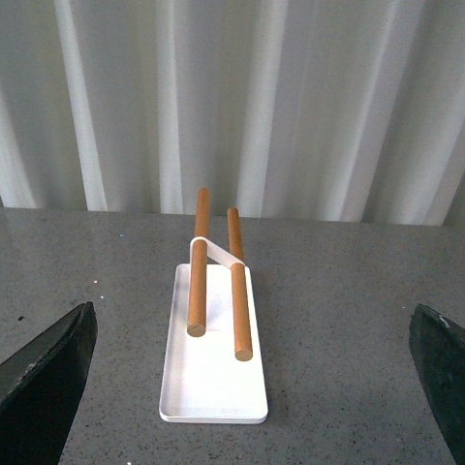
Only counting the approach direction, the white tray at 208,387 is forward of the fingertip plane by 19.2 centimetres.
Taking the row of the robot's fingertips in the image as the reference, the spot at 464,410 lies below it.
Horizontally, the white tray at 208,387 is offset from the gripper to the left.
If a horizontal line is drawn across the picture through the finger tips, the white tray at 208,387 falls below it.
